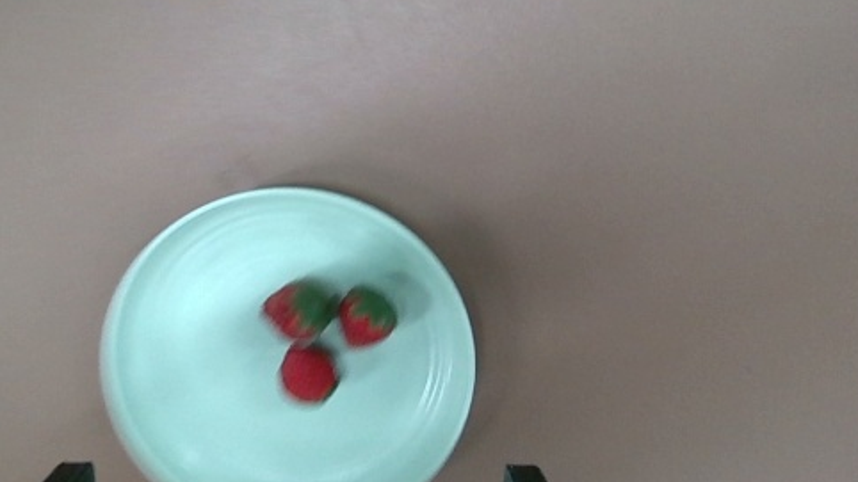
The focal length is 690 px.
Distance from the fingertips to the plate at <178, 425>: 25cm.
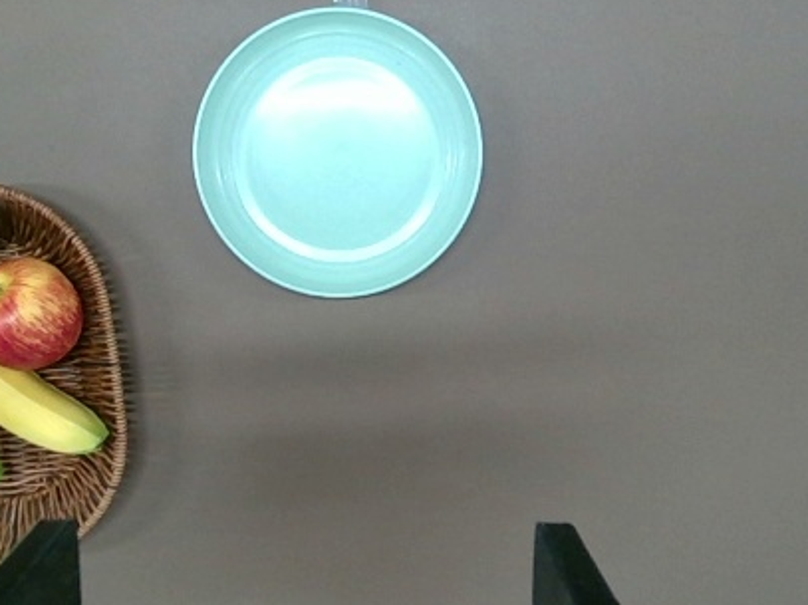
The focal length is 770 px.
Distance from the fingertips to the plate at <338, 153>: 40cm.
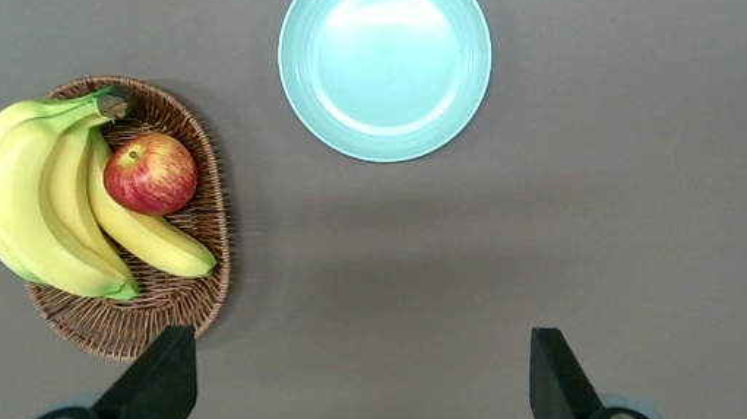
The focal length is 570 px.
Distance from the fingertips to the bananas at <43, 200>: 42cm.
